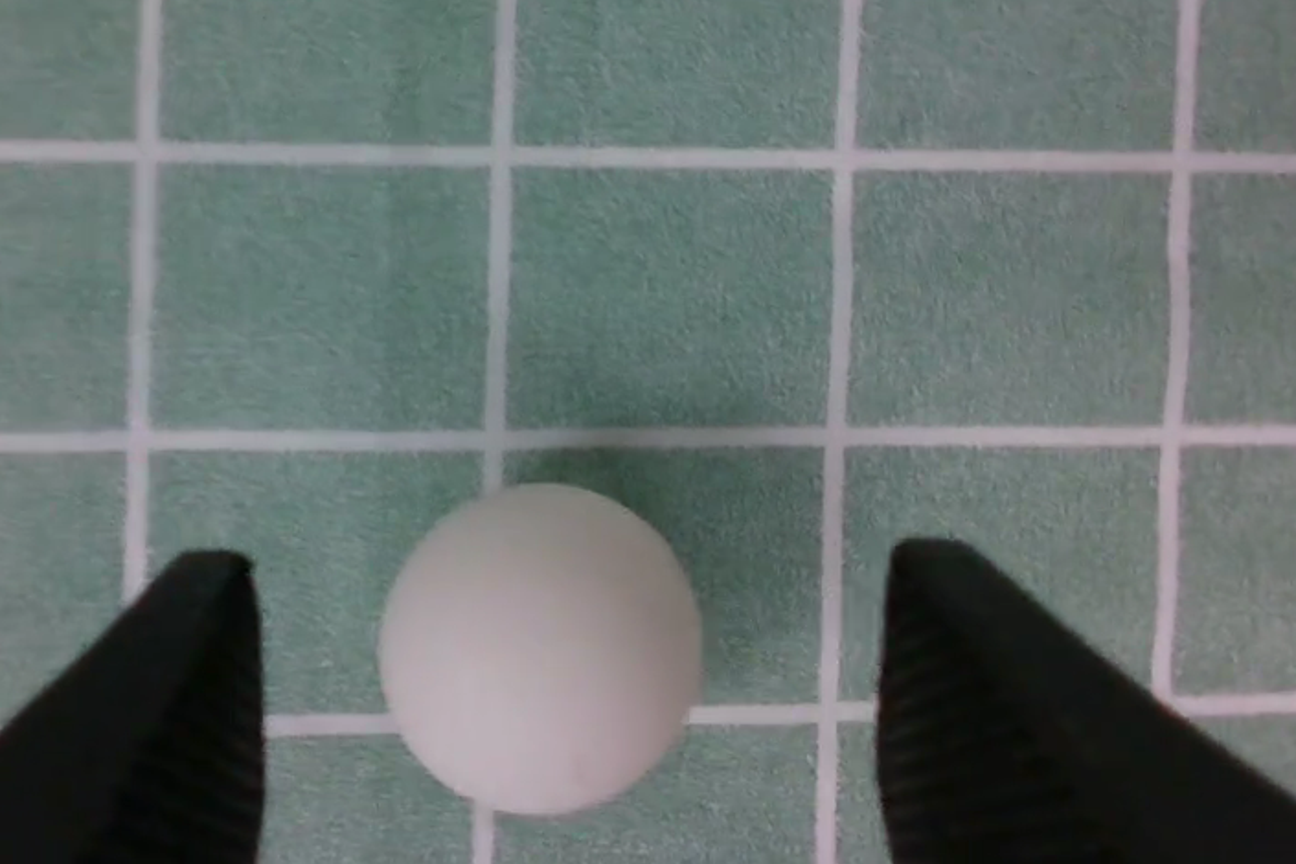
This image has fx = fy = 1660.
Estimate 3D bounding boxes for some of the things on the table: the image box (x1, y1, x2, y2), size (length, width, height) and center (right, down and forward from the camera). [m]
white ball: [379, 485, 702, 816]; [0.038, 0.035, 0.036]; [-0.015, 0.025, 0.218] m

